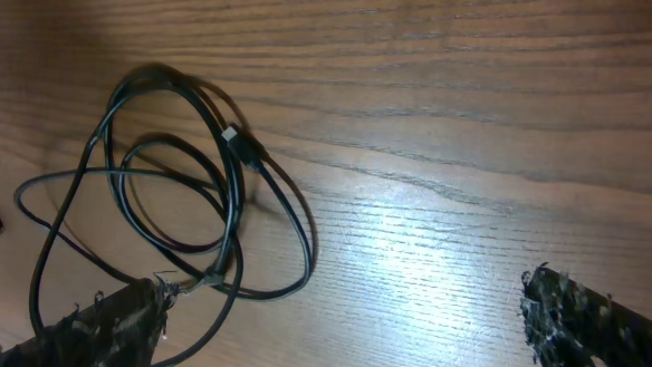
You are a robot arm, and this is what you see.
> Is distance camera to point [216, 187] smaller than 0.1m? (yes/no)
No
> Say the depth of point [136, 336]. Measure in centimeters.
Approx. 8.6cm
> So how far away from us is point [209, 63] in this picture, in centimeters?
Approx. 22.4cm
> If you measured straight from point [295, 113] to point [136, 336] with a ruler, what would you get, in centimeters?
Approx. 15.2cm
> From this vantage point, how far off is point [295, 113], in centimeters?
Approx. 21.4cm
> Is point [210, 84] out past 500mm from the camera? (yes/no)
No
